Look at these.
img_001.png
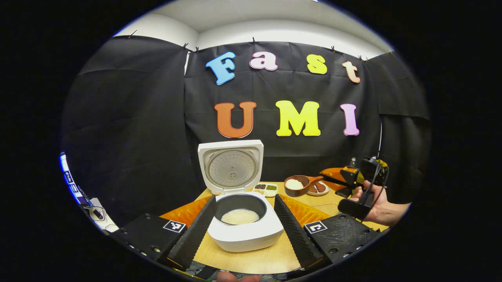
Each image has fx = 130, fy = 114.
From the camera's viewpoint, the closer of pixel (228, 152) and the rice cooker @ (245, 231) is the rice cooker @ (245, 231).
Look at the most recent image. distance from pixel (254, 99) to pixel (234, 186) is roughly 68 cm
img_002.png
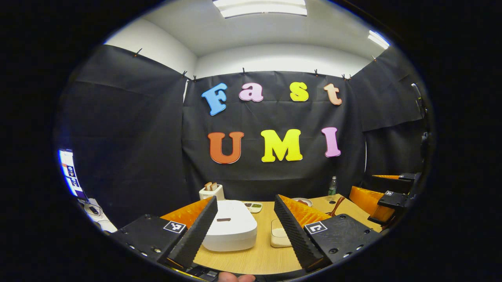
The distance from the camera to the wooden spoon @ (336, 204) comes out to 39 cm.
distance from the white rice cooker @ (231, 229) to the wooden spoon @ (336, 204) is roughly 45 cm
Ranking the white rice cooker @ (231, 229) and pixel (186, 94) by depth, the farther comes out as pixel (186, 94).
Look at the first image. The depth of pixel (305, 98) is 79 cm.
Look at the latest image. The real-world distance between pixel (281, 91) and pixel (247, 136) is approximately 55 cm.
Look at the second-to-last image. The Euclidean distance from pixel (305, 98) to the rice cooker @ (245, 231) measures 93 cm.
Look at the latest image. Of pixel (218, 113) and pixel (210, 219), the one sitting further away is pixel (218, 113).
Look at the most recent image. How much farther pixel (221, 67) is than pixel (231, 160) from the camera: 35 cm.
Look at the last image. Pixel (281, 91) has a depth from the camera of 101 cm.
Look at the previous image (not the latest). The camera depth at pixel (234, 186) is 47 cm.
